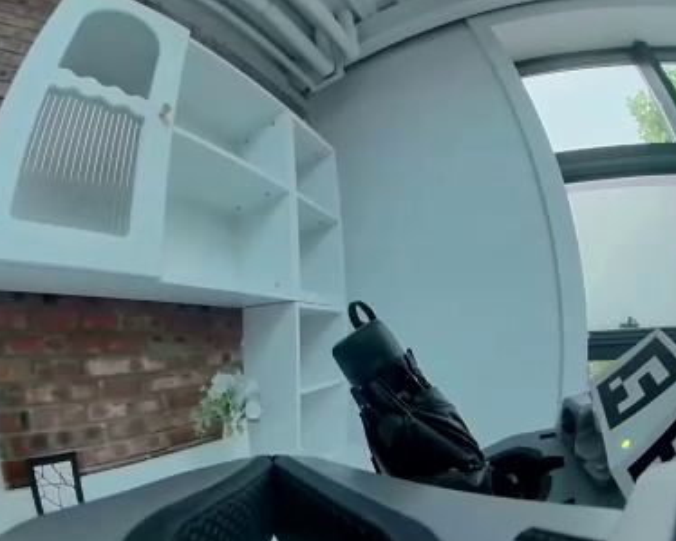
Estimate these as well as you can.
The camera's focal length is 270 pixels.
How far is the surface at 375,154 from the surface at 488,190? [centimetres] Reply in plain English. It comes to 56 cm.
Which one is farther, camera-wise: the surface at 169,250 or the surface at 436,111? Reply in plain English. That's the surface at 436,111.
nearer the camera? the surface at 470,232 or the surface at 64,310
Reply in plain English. The surface at 64,310 is in front.
